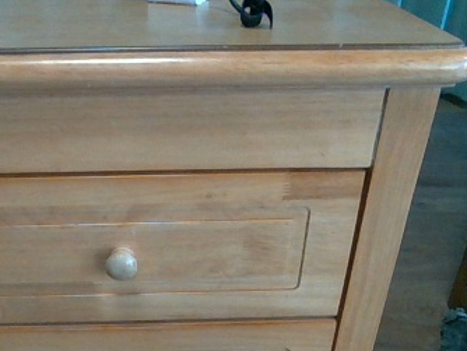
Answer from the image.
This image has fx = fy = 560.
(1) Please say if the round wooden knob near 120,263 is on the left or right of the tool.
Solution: left
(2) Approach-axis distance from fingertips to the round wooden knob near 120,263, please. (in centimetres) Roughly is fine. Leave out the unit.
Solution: 28
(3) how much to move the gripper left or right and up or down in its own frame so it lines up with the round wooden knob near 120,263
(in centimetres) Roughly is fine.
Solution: left by 4, then down by 19
